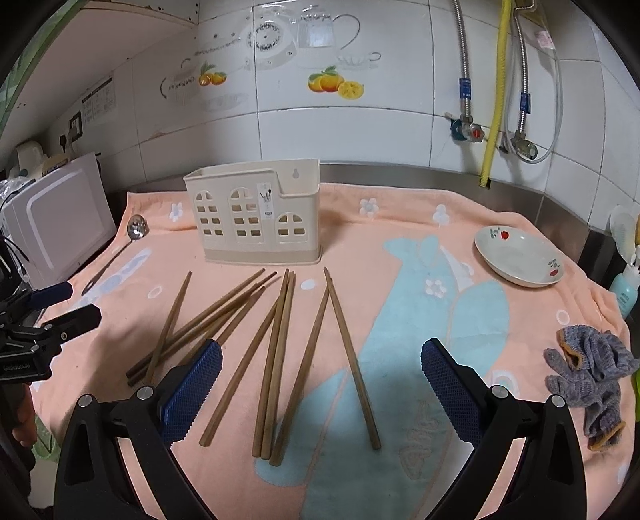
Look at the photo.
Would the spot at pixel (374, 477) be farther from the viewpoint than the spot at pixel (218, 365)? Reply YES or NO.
YES

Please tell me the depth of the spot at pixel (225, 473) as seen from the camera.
Approx. 13.4 cm

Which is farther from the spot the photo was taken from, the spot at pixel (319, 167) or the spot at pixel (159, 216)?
The spot at pixel (159, 216)

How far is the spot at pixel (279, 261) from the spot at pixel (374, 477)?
Approx. 29.7 cm

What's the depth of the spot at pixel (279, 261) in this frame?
Approx. 35.6 cm

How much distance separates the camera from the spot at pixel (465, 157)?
Approx. 38.5 cm

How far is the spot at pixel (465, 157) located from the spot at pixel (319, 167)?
Approx. 30.9 cm

